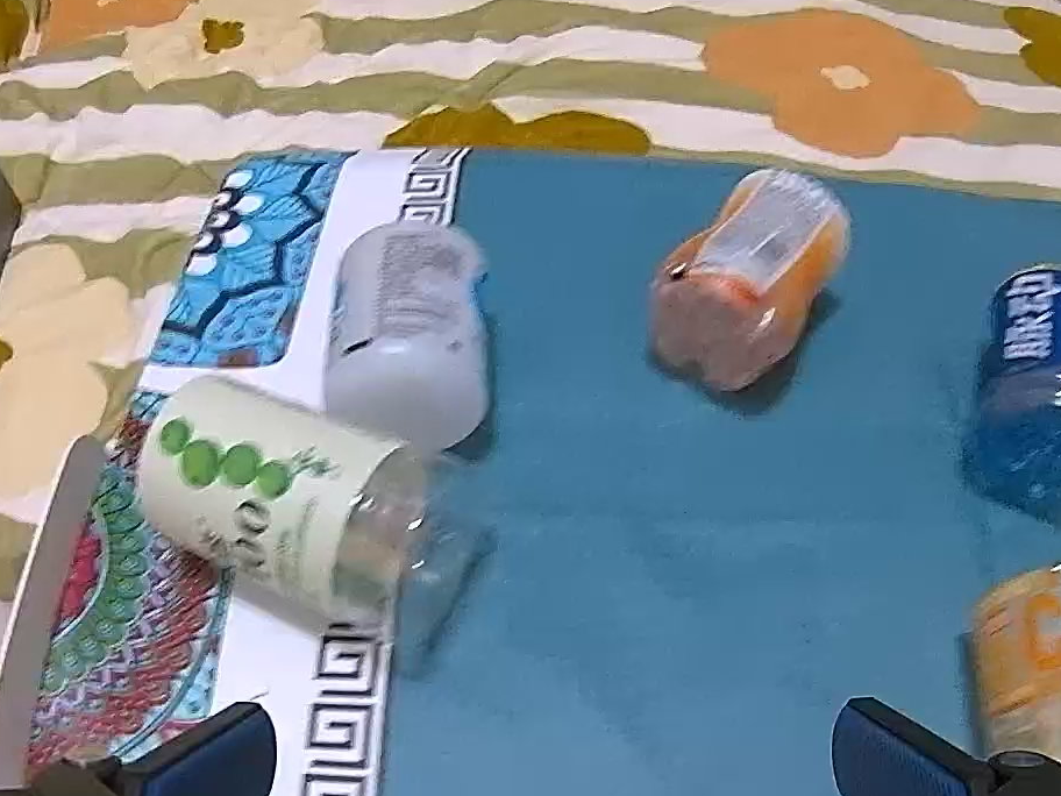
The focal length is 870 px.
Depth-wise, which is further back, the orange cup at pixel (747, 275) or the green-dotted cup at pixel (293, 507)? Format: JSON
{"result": "orange cup"}
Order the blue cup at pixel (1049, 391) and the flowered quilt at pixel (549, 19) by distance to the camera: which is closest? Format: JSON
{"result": "blue cup"}
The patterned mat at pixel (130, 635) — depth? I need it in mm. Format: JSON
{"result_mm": 288}
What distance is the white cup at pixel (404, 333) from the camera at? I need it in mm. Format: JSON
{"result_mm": 288}
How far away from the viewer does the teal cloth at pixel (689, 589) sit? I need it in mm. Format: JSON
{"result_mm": 305}
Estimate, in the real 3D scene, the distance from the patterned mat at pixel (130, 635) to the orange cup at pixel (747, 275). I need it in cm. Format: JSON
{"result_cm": 26.1}
